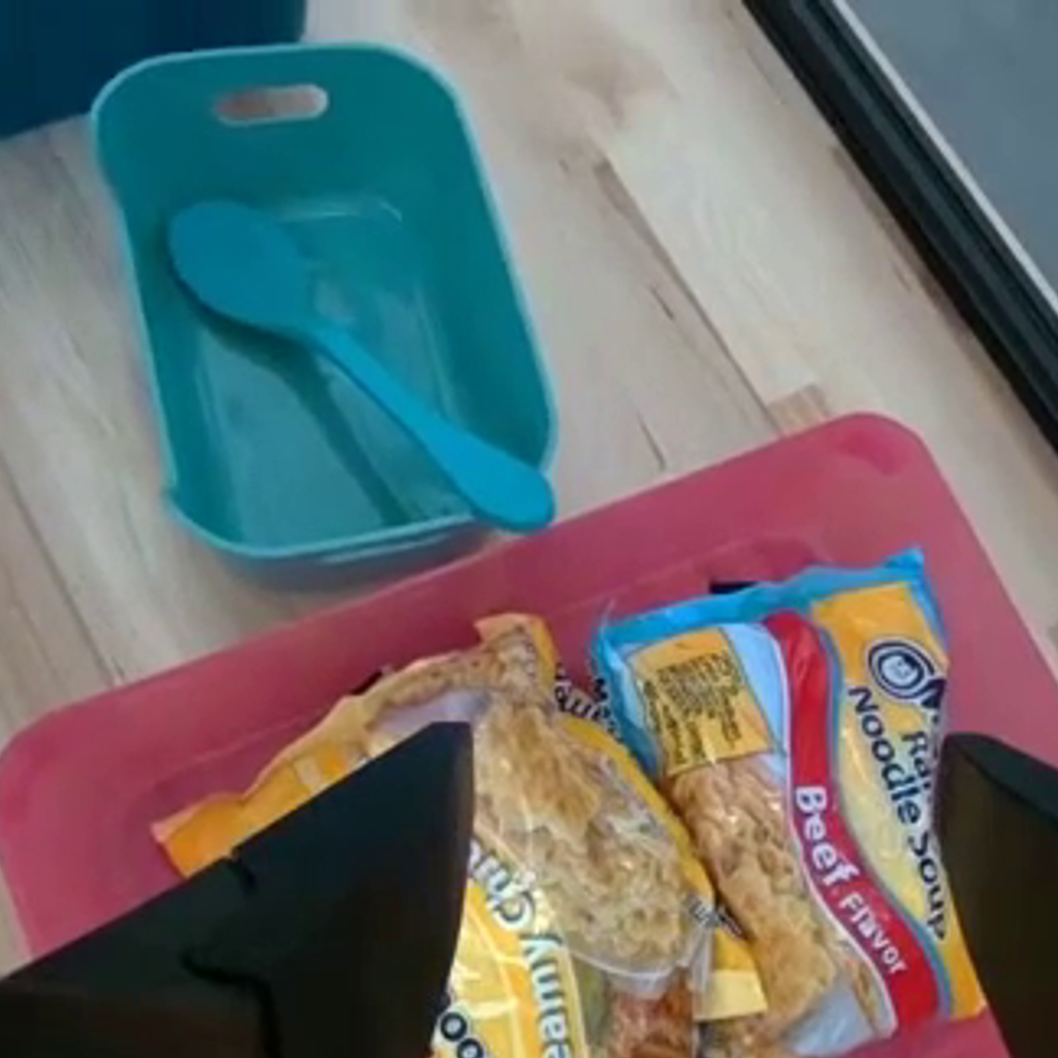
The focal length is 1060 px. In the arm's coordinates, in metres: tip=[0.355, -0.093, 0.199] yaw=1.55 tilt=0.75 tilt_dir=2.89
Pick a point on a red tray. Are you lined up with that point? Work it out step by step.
Red tray: at (109, 775)
Spot straight below the gripper: (513, 904)
Offset right in the picture: about -0.102 m
Offset up in the picture: about 0.030 m
Picture right, in the arm's axes = (cos(yaw), sin(yaw)) = (cos(1.55), sin(1.55)) = (0.021, 1.000)
Picture up, in the arm's axes = (-sin(yaw), cos(yaw)) = (-1.000, 0.021)
Move = offset right * picture right + offset up * picture up = -0.102 * (0.021, 1.000) + 0.030 * (-1.000, 0.021) = (-0.032, -0.101) m
New position = tip + move = (0.355, -0.093) + (-0.032, -0.101) = (0.323, -0.194) m
Length of the move = sqrt((-0.032)^2 + (-0.101)^2) = 0.106 m
Lined up (within 0.02 m)? 0.106 >= 0.02, so no
